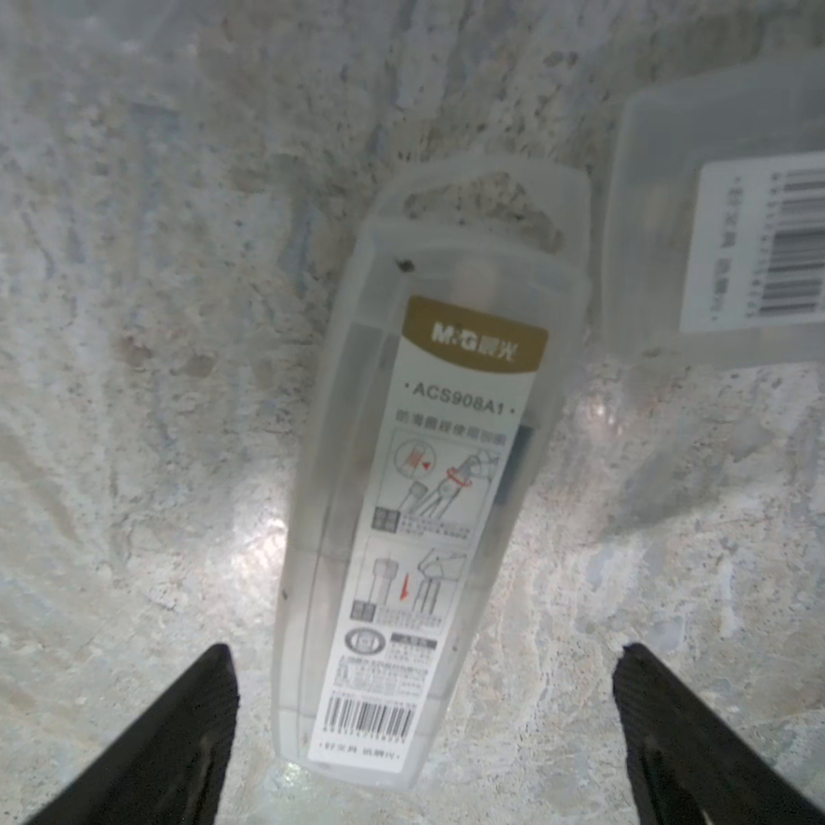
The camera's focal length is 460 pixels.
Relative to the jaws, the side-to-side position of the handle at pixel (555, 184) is 1.0 inches to the right.
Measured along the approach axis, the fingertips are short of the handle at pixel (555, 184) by 1.4 inches.
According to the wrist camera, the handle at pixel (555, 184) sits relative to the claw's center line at 3.3 inches up.
